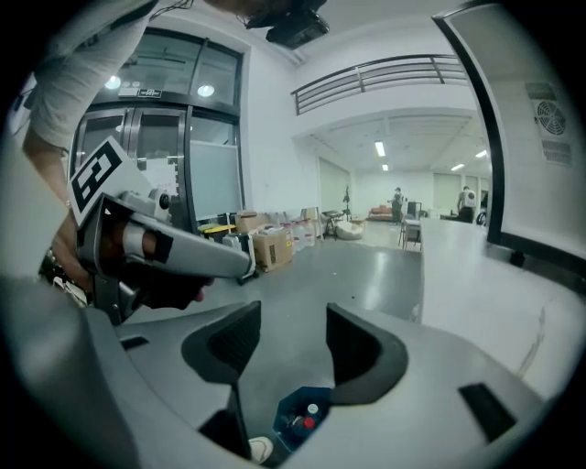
Prompt: Which is nearer in depth, the spot at (276, 215) or the spot at (302, 110)?
Response: spot at (276, 215)

Prompt: What's the distance from my viewpoint to the spot at (295, 133) (meters)? Round it.
Response: 2.7

Prompt: How far is the spot at (362, 239) from me, looking through this camera (meters)? Round it.
Response: 3.7

Prompt: Need the camera-distance difference: the spot at (351, 150) minus the spot at (309, 212). (Unit: meters) Round it.
Response: 1.1

Prompt: Along the viewing direction, how far away is the spot at (180, 191) (meters)? Round it.
Response: 1.6

Prompt: How long would a straight line from the spot at (276, 215) to the spot at (309, 212) be (meters)? Round it.
Response: 0.9

